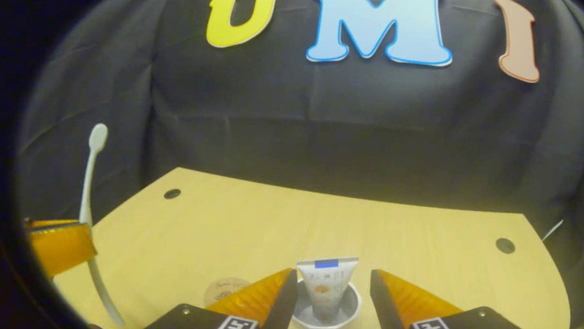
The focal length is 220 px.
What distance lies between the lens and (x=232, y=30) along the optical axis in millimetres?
577

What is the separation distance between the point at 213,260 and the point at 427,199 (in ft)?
1.708

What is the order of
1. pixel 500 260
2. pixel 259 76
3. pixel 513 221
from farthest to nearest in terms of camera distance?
1. pixel 259 76
2. pixel 513 221
3. pixel 500 260

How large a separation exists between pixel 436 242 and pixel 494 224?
181 mm

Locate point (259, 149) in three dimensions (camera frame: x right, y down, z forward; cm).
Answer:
(-10.1, -5.1, 65.9)

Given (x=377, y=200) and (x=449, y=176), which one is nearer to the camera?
(x=449, y=176)

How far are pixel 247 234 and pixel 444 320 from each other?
1.263 ft

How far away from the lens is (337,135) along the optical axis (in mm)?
531

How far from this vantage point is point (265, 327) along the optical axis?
0.068 meters

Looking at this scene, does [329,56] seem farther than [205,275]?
Yes

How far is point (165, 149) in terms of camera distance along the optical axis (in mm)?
917

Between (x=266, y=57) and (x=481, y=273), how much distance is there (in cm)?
76.8

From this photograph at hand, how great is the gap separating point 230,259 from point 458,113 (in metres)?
0.584

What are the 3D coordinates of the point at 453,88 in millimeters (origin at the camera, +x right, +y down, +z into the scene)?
(347, -206, 355)

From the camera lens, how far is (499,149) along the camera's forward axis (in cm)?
33.5

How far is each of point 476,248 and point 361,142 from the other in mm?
383

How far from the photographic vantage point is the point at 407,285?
96mm

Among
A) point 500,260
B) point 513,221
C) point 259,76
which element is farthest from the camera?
point 259,76

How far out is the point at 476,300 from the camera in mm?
163

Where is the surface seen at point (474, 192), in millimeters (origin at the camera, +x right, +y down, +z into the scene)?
(461, 77, 400)

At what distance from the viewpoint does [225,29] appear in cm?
58.8

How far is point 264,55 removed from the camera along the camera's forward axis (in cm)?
55.7
